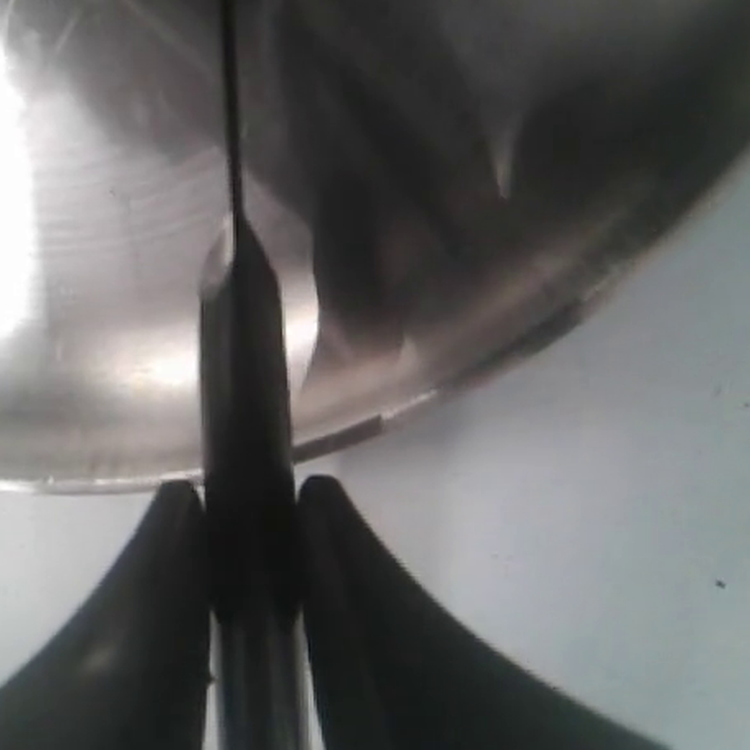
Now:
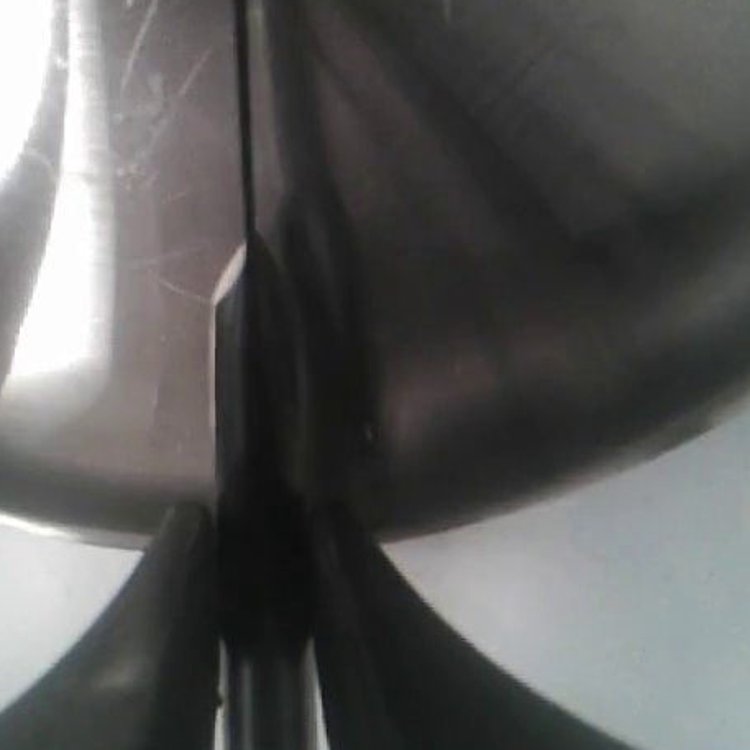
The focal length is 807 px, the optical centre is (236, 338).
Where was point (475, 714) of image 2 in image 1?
on the gripper
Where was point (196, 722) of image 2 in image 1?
on the gripper
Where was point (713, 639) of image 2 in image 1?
[590, 570]
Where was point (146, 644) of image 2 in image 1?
on the gripper
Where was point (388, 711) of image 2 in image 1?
on the gripper
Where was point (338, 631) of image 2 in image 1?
on the gripper
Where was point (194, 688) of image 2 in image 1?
on the gripper
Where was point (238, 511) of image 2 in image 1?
on the gripper
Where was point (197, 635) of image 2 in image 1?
on the gripper
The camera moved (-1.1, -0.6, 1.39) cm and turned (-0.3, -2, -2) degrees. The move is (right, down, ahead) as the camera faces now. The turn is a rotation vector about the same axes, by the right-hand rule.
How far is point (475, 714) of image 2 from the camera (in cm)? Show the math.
Same point in image 1: it moves with the camera, so can't triangulate
Estimated depth ≈ 6.3 cm
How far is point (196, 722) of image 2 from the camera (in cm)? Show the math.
Same point in image 1: it moves with the camera, so can't triangulate
Estimated depth ≈ 6.4 cm
